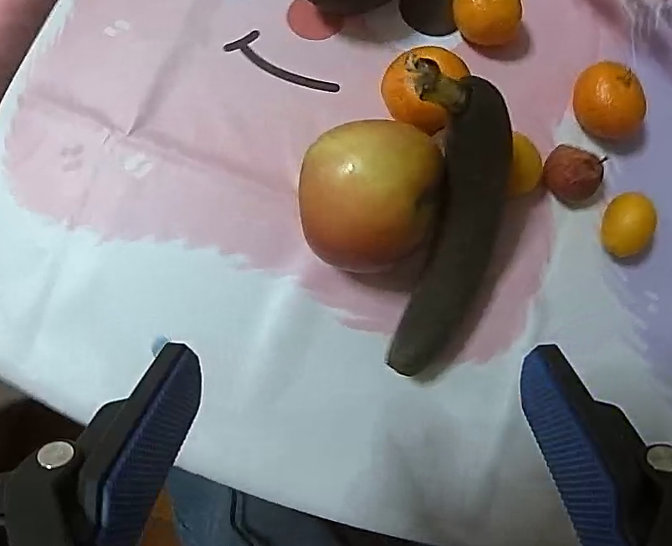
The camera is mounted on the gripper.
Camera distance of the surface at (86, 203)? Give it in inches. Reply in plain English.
Its depth is about 9.9in.
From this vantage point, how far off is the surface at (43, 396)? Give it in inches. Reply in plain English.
9.5in or so.
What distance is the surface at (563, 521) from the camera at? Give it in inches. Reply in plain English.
It's 9.7in away.
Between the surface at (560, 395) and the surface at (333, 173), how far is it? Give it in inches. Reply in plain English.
It's about 5.0in.
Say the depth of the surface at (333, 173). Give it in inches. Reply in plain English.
The surface at (333, 173) sits about 7.8in away.
